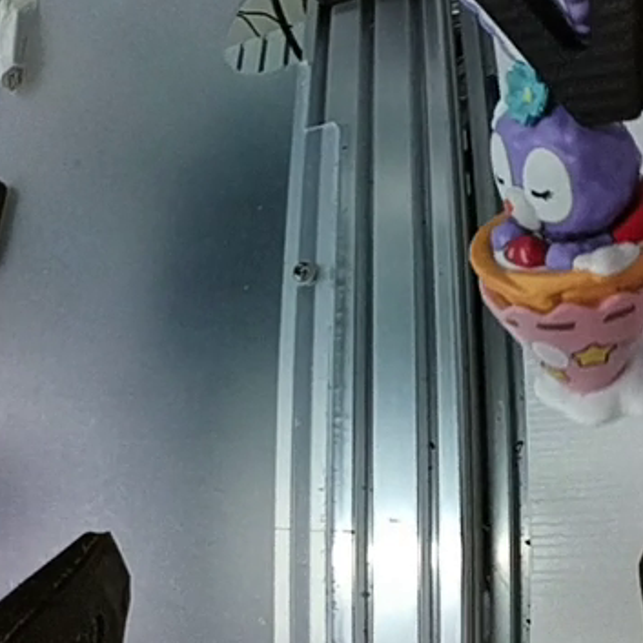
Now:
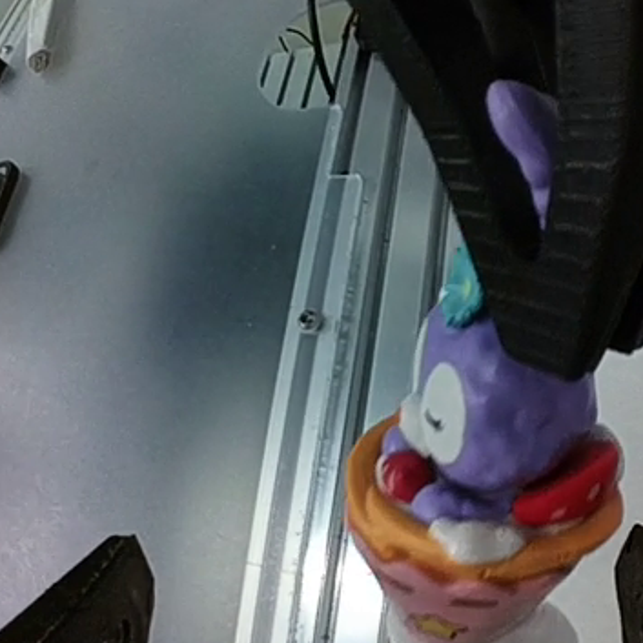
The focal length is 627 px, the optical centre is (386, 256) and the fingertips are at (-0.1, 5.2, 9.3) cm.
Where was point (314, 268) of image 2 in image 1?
[302, 220]
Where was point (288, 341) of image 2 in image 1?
[286, 296]
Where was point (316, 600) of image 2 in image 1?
[349, 556]
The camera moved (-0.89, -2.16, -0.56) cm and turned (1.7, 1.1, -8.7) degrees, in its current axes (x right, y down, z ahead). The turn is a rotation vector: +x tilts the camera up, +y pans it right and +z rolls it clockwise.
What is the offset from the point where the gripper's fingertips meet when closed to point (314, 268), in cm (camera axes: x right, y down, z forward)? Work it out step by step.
In image 1: (302, 220)
Lens distortion: small
Corrected for the turn = (302, 220) rotated by (-1.7, -1.1, 8.7) degrees = (295, 225)
Shift in y = 225 - 268 = -43 px
Pixels from centre = 225 - 256 = -31 px
Depth = (focal length × move down - pixels from centre × move ahead) / shift = (627 × (-2.16) - (-31) × (-0.56)) / (-43) = (-1354.32 - 17.36) / (-43) = -1371.68 / (-43) = 31.9 cm
Right of the camera = (x - centre x) × depth / focal length = (314 - 386) × 31.9 / 627 = -3.7 cm
Down from the camera = (y - centre y) × depth / focal length = (268 - 256) × 31.9 / 627 = 0.6 cm
From the fingertips = (right, down, depth) - fingertips = (-3.7, 0.6, 31.9) - (-0.1, 5.2, 9.3) = (-3.6, -4.6, 22.6) cm
Between the fingers? no
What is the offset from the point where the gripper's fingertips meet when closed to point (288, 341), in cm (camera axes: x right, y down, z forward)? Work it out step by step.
In image 1: (286, 296)
Lens distortion: small
Corrected for the turn = (286, 296) rotated by (-1.7, -1.1, 8.7) degrees = (267, 298)
Shift in y = 298 - 341 = -43 px
Pixels from centre = 298 - 256 = 42 px
Depth = (focal length × move down - pixels from centre × move ahead) / shift = (627 × (-2.16) - 42 × (-0.56)) / (-43) = (-1354.32 - (-23.52)) / (-43) = -1330.8 / (-43) = 30.9 cm
Right of the camera = (x - centre x) × depth / focal length = (288 - 386) × 30.9 / 627 = -4.8 cm
Down from the camera = (y - centre y) × depth / focal length = (341 - 256) × 30.9 / 627 = 4.2 cm
From the fingertips = (right, down, depth) - fingertips = (-4.8, 4.2, 30.9) - (-0.1, 5.2, 9.3) = (-4.7, -1.0, 21.6) cm
Between the fingers? no
